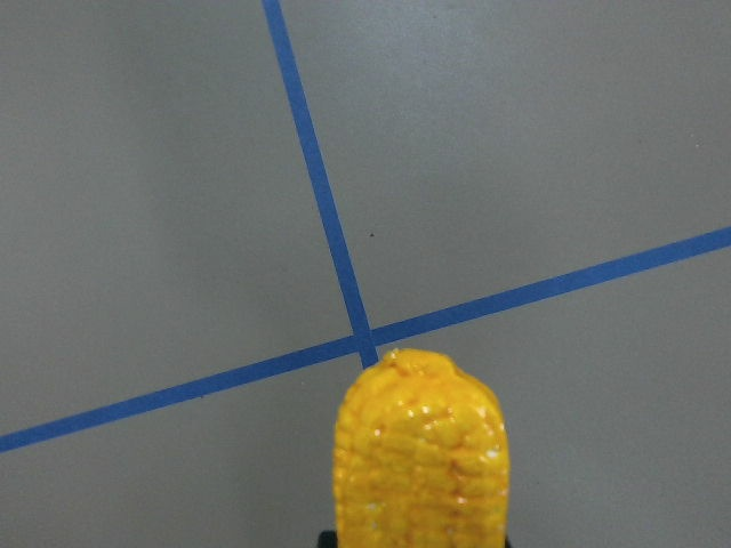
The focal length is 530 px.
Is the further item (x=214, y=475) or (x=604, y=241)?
(x=214, y=475)

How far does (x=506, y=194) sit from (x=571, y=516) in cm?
18.3

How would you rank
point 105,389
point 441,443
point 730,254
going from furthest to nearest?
point 105,389 > point 730,254 > point 441,443

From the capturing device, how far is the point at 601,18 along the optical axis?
296 millimetres

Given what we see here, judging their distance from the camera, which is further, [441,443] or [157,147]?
[157,147]

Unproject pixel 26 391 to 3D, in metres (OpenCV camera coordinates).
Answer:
(-0.211, 0.074, 0.327)

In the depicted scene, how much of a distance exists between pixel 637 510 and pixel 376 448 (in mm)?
227

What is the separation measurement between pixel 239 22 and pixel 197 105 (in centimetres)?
5.6

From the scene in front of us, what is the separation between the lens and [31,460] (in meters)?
0.325

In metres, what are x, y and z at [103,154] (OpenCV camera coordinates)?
(-0.162, -0.073, 0.325)

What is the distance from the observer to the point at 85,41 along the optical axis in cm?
32.9

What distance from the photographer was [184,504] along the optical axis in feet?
1.031

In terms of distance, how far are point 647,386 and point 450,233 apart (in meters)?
0.136

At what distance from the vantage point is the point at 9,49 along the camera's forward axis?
0.334m

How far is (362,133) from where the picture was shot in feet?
1.012

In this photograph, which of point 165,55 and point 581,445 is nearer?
point 581,445

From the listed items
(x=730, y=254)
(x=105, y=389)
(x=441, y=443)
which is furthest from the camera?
(x=105, y=389)

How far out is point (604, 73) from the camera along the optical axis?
295 millimetres

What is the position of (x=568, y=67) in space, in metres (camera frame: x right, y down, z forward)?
(0.114, -0.115, 0.297)

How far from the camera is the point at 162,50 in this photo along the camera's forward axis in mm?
323

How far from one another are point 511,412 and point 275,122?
0.710 feet

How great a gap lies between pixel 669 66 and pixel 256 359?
0.287 m

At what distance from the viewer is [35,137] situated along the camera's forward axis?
33.0 centimetres
